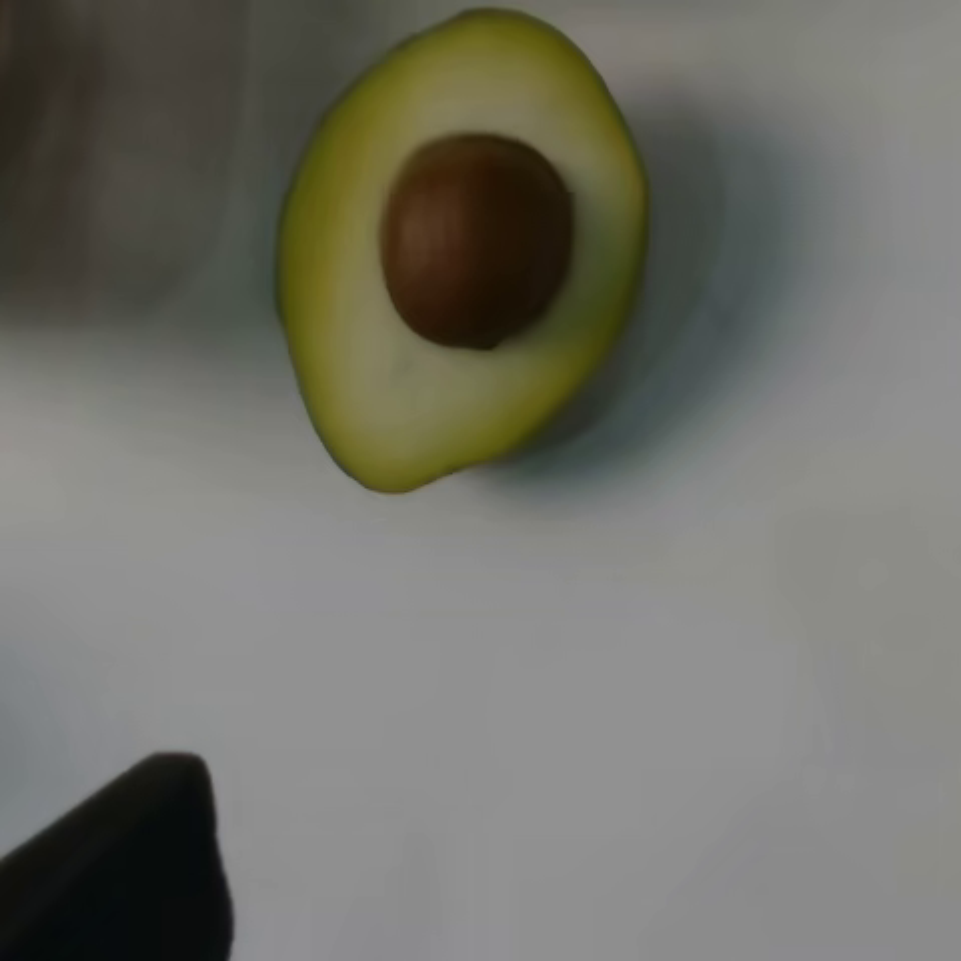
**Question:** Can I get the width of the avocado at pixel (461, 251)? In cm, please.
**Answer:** Around 7.1 centimeters, I'd say.

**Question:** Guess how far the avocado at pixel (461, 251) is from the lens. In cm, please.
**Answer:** 20.4 centimeters, roughly.

